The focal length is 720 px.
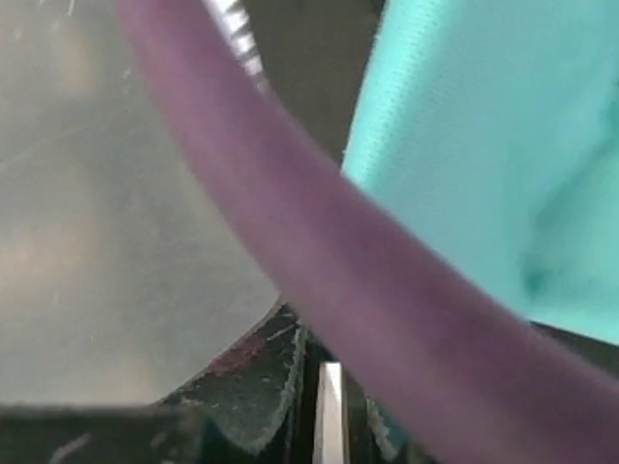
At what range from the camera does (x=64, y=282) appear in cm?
35.0

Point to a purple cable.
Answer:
[373,238]

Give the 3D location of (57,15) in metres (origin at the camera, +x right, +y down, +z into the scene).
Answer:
(-0.119, -0.103, 0.338)

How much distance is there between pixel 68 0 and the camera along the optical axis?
0.335m

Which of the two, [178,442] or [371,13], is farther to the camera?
[371,13]

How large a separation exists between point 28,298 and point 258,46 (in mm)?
166

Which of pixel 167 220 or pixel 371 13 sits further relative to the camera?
pixel 167 220

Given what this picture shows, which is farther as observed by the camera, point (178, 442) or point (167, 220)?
point (167, 220)

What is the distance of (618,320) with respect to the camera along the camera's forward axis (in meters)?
0.284

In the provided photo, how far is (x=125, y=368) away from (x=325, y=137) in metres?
0.145

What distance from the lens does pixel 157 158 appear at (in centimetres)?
33.1

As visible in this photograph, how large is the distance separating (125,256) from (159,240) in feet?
0.064

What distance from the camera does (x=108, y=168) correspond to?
0.338 m

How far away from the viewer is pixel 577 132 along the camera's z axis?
275 millimetres

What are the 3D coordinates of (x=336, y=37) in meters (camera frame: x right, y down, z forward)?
(0.012, -0.084, 0.302)

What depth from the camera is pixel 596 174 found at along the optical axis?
28.4 cm

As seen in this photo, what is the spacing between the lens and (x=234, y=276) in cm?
32.8
